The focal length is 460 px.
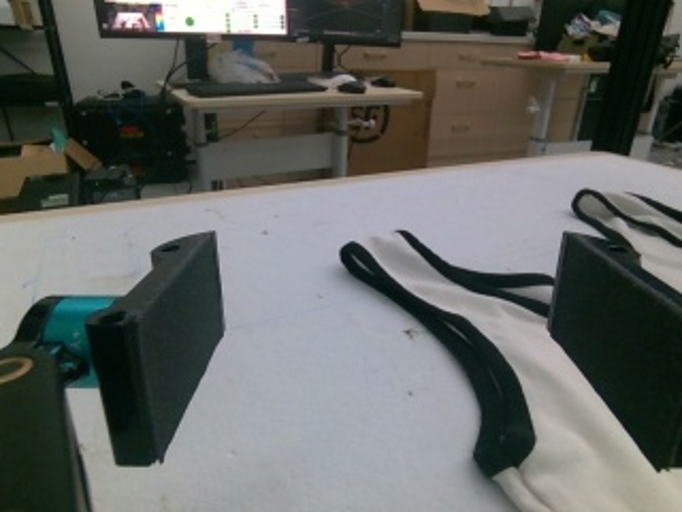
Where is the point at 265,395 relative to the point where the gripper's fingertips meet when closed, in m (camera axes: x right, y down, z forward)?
(-0.042, 0.050, 0.076)

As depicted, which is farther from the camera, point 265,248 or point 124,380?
point 265,248

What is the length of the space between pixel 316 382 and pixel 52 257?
21.1 cm

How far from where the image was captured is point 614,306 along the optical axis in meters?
0.083

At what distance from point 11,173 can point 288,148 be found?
39.39 inches

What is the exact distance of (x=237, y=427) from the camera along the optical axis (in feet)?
0.569

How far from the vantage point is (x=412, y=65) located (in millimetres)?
2347

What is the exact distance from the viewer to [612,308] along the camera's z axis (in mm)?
84

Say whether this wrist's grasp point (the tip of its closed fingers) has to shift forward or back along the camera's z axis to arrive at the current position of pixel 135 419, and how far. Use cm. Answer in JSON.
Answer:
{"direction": "back", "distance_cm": 4.6}

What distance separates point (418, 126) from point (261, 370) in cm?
242.0

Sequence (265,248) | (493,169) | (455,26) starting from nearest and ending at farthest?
1. (265,248)
2. (493,169)
3. (455,26)

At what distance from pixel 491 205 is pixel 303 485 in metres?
0.322

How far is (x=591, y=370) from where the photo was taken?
90mm

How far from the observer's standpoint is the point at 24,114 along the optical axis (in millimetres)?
2467

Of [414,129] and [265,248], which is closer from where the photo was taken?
[265,248]

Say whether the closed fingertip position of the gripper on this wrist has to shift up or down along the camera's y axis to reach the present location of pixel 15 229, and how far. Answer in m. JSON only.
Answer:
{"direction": "up", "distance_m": 0.027}

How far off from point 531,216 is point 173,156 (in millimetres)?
2286

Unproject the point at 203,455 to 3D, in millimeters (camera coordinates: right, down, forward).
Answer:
(-48, 70, 162)

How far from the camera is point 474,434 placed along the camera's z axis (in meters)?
0.173

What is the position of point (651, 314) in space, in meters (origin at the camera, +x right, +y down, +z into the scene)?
(0.050, 0.010, 0.074)

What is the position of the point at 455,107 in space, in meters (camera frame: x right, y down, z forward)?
(0.630, -0.817, 2.542)

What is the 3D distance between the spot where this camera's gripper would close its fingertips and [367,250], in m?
0.191

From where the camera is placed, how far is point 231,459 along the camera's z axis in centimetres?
16.0

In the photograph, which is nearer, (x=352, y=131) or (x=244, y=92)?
(x=244, y=92)

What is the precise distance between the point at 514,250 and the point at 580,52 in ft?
8.341

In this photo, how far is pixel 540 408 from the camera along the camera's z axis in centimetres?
18.6

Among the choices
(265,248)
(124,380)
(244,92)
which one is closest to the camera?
(124,380)
